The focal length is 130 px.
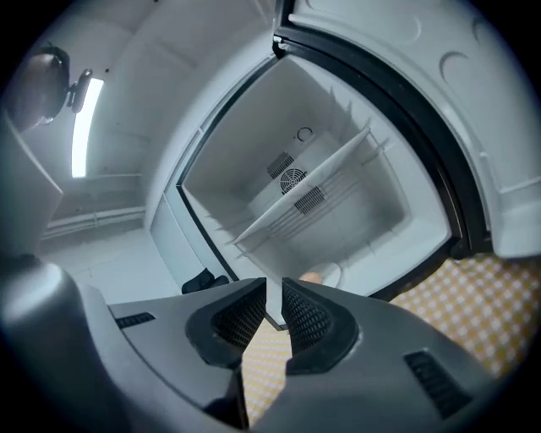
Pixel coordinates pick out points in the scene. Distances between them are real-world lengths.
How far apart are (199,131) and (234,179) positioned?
1349 mm

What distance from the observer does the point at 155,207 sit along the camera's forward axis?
1.75m

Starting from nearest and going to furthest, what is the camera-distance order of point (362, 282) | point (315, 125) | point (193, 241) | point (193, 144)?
point (362, 282) < point (315, 125) < point (193, 144) < point (193, 241)

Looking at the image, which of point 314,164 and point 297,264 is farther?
point 297,264

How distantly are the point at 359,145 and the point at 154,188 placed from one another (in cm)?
264.8

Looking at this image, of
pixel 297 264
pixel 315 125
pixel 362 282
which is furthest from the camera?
pixel 297 264

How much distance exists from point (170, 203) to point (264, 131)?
1884mm

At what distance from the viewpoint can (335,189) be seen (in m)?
0.34

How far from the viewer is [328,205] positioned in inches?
14.04

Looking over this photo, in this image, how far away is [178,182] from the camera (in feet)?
0.94

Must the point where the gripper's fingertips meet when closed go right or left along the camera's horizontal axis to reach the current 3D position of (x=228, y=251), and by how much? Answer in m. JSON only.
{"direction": "left", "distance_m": 0.088}

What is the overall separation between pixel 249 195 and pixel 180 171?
1505 mm

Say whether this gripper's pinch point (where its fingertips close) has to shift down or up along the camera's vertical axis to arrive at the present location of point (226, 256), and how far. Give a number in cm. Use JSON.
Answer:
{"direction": "down", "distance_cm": 3.5}

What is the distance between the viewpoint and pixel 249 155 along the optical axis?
1.119 feet

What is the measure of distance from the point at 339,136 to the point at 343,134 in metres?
0.03

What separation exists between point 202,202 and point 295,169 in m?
0.28

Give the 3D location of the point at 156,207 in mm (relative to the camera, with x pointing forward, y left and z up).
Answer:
(1733, 1928, 148)

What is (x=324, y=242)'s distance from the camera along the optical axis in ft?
1.23

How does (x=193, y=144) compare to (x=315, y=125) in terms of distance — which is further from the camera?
(x=193, y=144)

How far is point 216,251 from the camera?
26.8 cm

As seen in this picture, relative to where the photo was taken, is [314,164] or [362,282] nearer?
[362,282]

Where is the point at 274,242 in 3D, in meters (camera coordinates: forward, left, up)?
(0.426, -0.011, -0.088)

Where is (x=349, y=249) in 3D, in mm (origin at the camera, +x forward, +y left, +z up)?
(314, -216, -92)

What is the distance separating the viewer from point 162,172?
1541 mm

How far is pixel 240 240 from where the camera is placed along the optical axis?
0.996 feet

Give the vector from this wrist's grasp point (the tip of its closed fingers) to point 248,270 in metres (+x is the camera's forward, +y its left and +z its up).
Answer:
(0.169, 0.045, -0.069)

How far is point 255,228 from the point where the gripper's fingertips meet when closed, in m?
0.20
